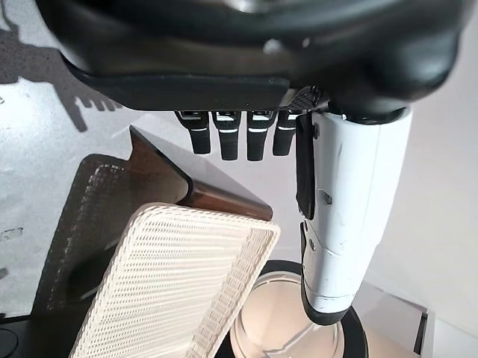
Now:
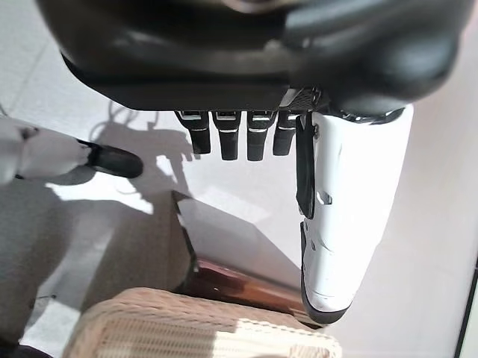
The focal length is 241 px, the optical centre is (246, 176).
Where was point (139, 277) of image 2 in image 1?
[105, 205]
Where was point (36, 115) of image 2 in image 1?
out of view
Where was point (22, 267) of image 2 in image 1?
out of view
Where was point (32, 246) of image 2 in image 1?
out of view
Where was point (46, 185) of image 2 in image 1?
out of view
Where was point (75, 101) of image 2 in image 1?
out of view
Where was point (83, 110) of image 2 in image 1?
out of view
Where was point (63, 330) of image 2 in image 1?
[37, 257]
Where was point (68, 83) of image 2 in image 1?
out of view
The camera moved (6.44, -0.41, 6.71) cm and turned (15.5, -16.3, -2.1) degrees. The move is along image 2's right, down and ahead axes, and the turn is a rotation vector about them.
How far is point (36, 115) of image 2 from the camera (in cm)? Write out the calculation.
In image 1: out of view, so can't triangulate
Estimated depth ≈ 43.7 cm
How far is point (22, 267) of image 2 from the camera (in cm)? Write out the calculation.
In image 1: out of view, so can't triangulate
Estimated depth ≈ 42.8 cm
